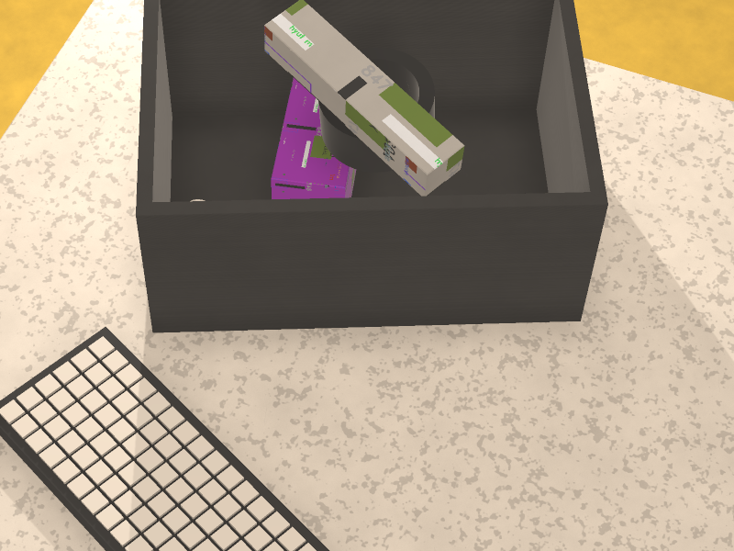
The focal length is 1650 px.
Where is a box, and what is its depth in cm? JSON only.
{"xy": [363, 98], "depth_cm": 139.6}
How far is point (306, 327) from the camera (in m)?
1.459
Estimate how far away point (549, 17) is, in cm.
150.8
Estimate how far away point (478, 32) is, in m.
1.520
